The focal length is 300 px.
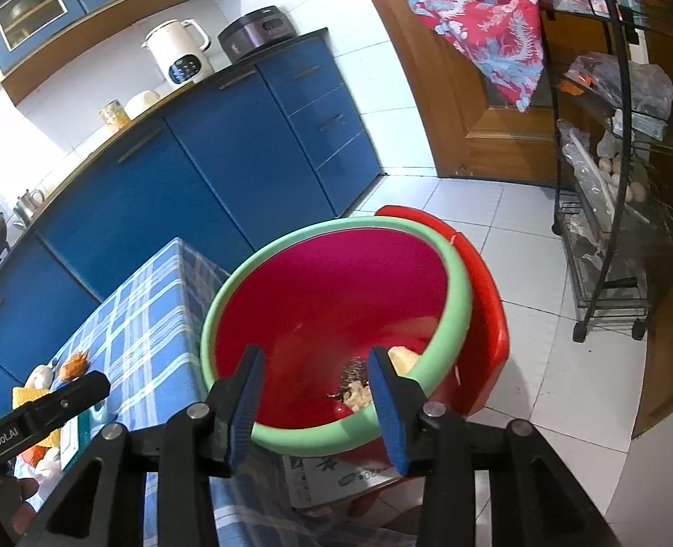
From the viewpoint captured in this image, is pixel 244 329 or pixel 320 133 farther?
pixel 320 133

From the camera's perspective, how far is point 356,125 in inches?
48.51

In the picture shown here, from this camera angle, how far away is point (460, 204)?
1.091 meters

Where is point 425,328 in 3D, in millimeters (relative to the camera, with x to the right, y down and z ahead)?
(122, 75, 393)

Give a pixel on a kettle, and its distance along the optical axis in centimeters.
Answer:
(180,52), 70.1 centimeters

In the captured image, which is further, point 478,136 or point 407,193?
point 407,193

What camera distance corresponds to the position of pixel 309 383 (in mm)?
417

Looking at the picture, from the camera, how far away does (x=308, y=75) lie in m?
0.980

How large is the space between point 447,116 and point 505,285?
0.670 m

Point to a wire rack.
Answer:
(613, 196)

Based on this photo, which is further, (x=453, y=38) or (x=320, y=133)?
(x=320, y=133)

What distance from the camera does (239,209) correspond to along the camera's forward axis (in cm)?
91.5

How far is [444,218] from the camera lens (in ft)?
3.528

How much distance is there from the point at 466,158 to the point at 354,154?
489mm

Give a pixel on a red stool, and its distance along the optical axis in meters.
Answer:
(486, 305), 0.246 meters

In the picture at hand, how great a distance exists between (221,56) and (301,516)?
1.611 meters

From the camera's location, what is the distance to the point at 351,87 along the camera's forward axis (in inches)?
44.88

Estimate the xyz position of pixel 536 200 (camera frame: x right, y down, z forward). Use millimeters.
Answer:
(758, -273, 931)

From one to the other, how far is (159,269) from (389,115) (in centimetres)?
113.5

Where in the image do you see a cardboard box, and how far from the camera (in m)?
(338,478), 0.348 m

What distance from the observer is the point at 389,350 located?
0.452 meters
